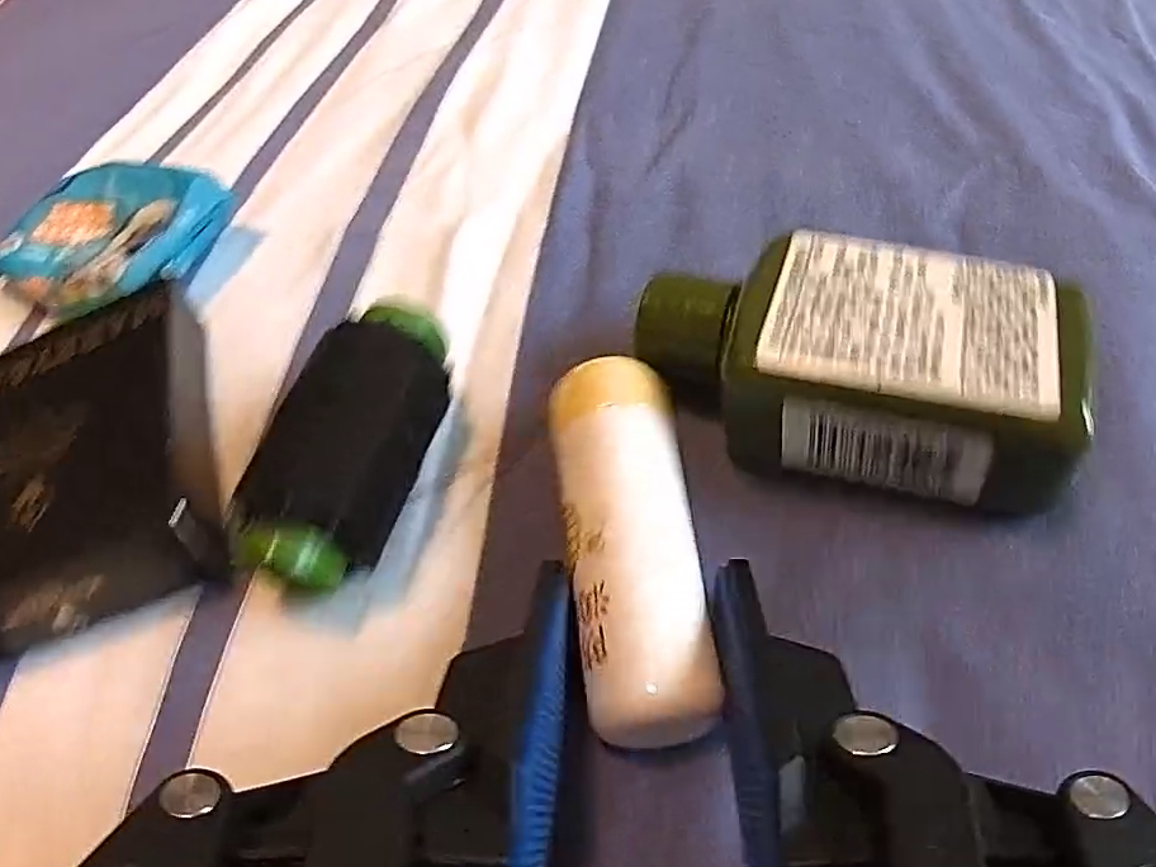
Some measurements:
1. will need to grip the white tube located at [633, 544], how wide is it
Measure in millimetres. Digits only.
20
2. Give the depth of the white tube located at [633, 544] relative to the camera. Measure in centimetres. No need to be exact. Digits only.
11
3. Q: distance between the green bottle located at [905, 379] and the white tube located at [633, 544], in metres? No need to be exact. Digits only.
0.05
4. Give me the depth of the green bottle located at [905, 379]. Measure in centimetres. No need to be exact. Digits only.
12
